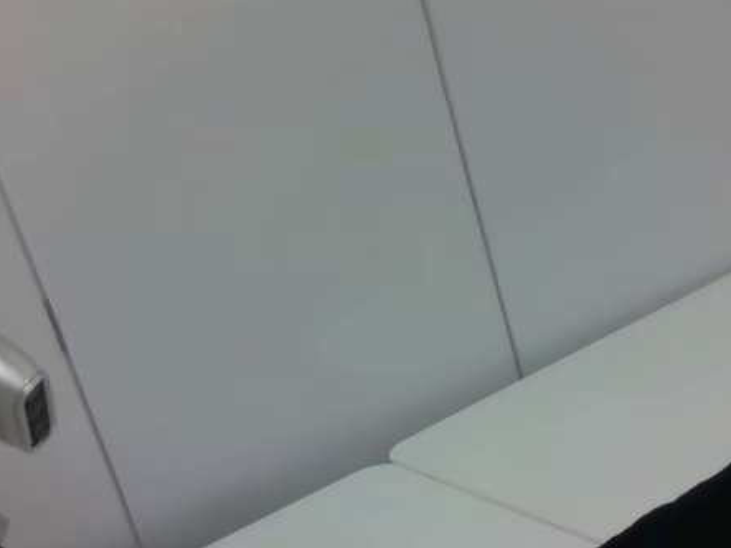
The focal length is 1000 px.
How far is the surface at (509, 233) from where the picture was taken? Measure in cm.
Answer: 96.5 cm
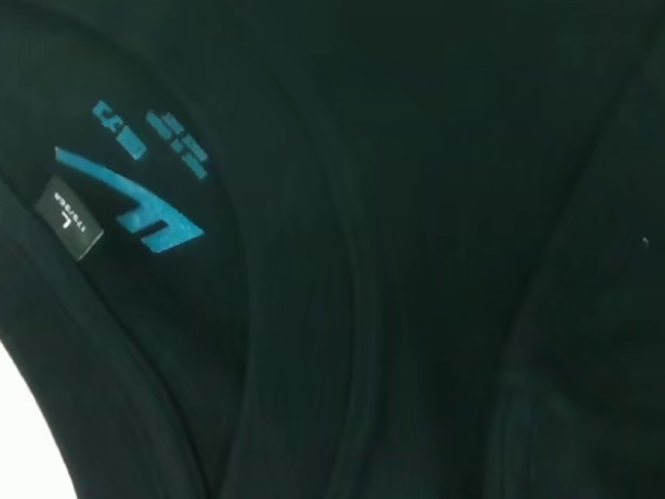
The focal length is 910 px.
How far is the surface at (429, 245) from where the picture was taken? Measure in cm.
Answer: 20.8 cm
